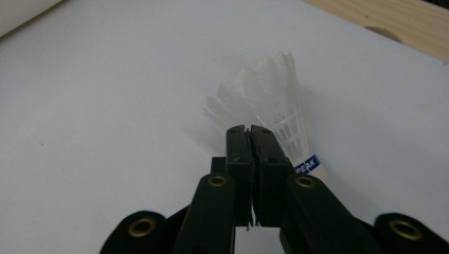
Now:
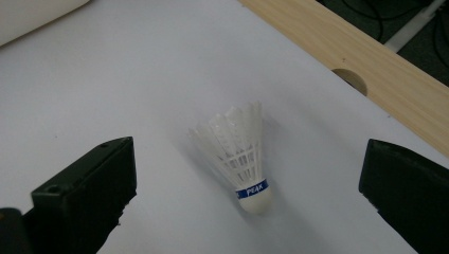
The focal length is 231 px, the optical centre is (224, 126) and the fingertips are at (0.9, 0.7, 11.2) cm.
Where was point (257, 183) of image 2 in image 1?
[305, 159]
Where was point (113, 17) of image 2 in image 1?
[99, 7]
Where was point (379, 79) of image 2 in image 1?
[414, 31]
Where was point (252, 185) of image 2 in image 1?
[300, 163]
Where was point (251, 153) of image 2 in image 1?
[293, 121]
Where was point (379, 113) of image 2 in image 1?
[432, 62]
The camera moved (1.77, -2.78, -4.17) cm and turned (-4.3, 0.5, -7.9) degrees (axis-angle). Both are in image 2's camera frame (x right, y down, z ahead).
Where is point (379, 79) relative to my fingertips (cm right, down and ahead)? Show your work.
In image 1: (414, 31)
Lens distortion: small
Without the rotation = (414, 31) rotated by (4.3, -0.5, 7.9) degrees = (429, 39)
Parallax in x = 429 - 379 = 50 px
Pixels from centre = 429 - 224 = 205 px
Depth = (focal length * move right - pixels from centre * move ahead) / parallax = (231 * 1.77 - 205 * (-4.17)) / 50 = (408.87 - (-854.85)) / 50 = 1263.72 / 50 = 25.3 cm
Right of the camera ≈ 17.2 cm
Down from the camera ≈ -5.2 cm
From the fingertips = (right, down, depth) - fingertips = (17.2, -5.2, 25.3) - (0.9, 0.7, 11.2) = (16.3, -5.9, 14.1) cm
Between the fingers? no
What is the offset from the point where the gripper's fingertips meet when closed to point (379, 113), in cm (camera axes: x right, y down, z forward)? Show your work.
In image 1: (432, 62)
Lens distortion: small
Without the rotation = (432, 62) rotated by (4.3, -0.5, 7.9) degrees = (440, 73)
Parallax in x = 440 - 379 = 61 px
Pixels from centre = 440 - 224 = 216 px
Depth = (focal length * move right - pixels from centre * move ahead) / parallax = (231 * 1.77 - 216 * (-4.17)) / 61 = (408.87 - (-900.72)) / 61 = 1309.59 / 61 = 21.5 cm
Right of the camera ≈ 14.6 cm
Down from the camera ≈ -1.2 cm
From the fingertips = (right, down, depth) - fingertips = (14.6, -1.2, 21.5) - (0.9, 0.7, 11.2) = (13.7, -1.9, 10.3) cm
Between the fingers? no
